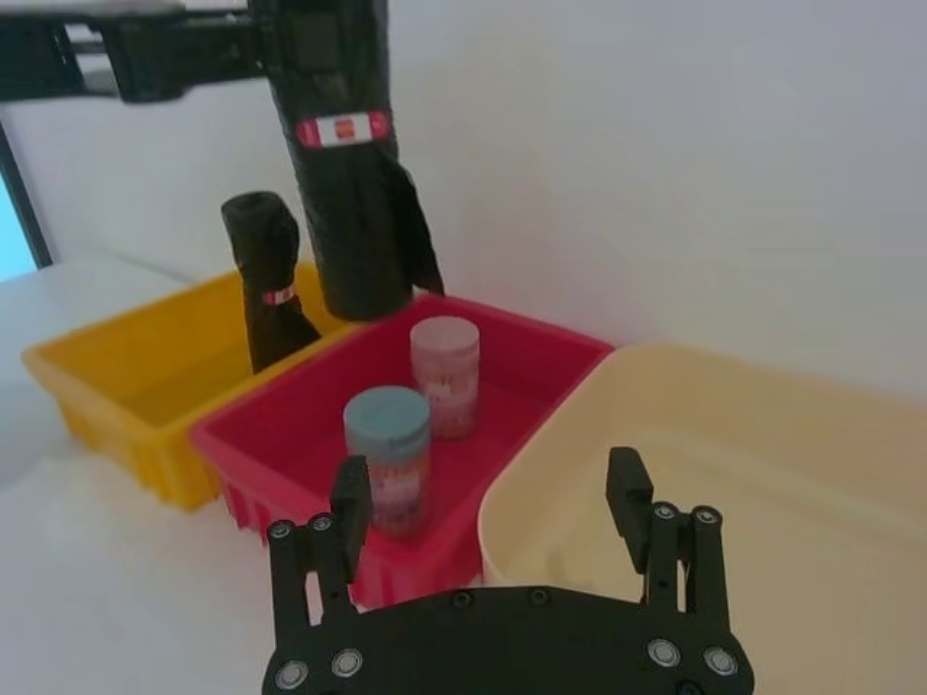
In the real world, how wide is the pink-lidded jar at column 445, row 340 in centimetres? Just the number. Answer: 4.6
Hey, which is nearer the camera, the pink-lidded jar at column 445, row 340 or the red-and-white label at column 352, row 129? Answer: red-and-white label
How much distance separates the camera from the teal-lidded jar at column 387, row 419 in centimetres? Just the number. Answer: 31.9
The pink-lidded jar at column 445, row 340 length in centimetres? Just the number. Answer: 9.0
